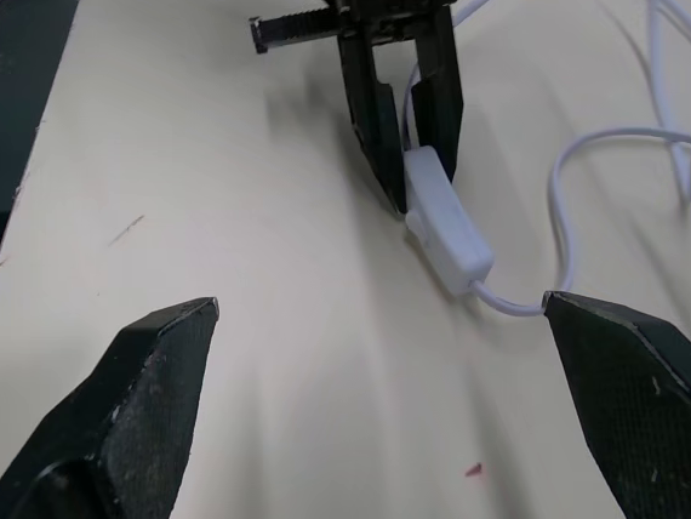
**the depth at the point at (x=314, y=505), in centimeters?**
15cm

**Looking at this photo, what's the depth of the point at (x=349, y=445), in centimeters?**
16cm

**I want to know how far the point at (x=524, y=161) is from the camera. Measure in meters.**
0.24m

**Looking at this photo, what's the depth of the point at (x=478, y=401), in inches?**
7in

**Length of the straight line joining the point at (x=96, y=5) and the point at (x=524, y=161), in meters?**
0.23m

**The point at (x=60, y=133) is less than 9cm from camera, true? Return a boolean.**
false

